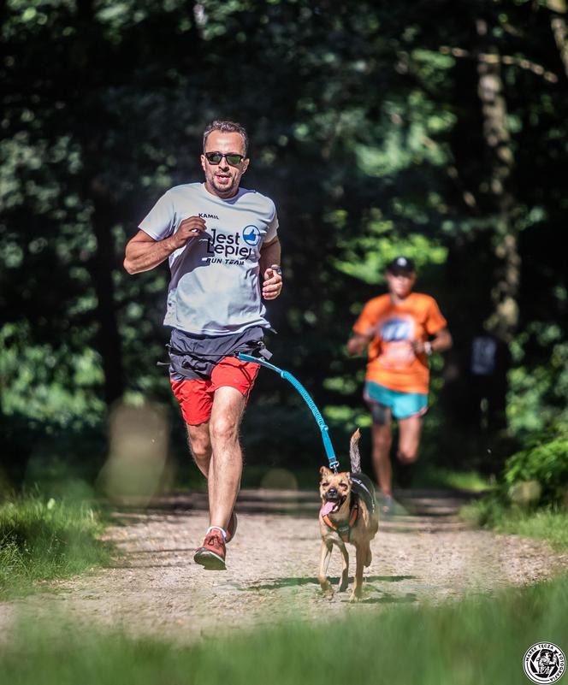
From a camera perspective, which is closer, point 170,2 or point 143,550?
point 143,550

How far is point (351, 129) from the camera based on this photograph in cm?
3472

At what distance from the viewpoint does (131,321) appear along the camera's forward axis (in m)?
38.9

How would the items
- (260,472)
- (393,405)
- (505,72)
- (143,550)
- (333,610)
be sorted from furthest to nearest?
(505,72), (260,472), (393,405), (143,550), (333,610)

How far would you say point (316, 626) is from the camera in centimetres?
935

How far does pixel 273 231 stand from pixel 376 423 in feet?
27.1

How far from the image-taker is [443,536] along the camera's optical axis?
1814 cm

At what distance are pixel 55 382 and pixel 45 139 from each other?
7.38 metres

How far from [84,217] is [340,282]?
380 cm

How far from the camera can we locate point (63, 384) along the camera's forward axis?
1580 inches

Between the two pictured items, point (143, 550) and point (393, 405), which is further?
point (393, 405)

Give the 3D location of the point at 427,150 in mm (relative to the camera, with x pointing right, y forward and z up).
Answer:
(2249, 40781, 3008)

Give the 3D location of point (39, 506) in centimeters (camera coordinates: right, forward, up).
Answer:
(-151, 1608, -102)

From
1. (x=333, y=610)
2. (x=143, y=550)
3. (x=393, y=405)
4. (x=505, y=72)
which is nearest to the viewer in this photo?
(x=333, y=610)

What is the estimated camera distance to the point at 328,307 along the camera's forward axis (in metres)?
37.3

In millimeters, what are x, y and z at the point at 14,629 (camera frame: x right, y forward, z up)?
(-950, 9148, -1012)

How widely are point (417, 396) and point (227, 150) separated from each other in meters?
8.61

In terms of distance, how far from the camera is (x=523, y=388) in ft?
151

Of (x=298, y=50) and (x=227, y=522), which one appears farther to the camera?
(x=298, y=50)

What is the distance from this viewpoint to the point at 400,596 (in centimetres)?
1173

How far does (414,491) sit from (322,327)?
7.20 m

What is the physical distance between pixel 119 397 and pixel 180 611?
80.4 feet

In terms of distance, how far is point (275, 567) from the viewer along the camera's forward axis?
14234mm
